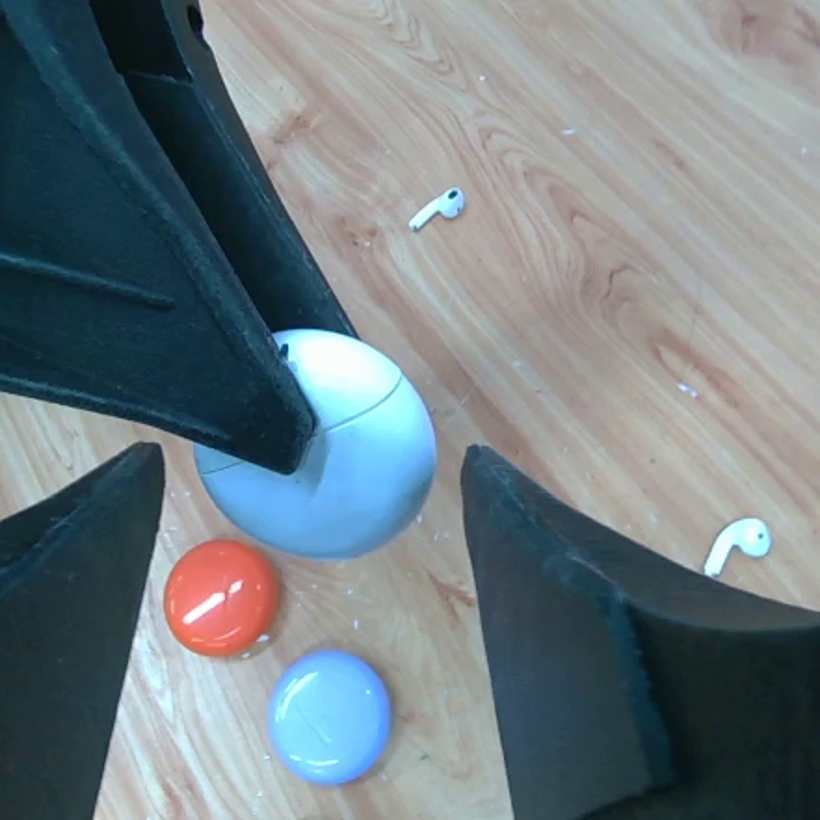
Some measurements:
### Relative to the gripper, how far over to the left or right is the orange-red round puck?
Left: 0.045 metres.

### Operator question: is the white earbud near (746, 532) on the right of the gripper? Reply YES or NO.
YES.

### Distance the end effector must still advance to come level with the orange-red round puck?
0.047 metres.

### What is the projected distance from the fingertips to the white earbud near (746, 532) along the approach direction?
0.065 metres.

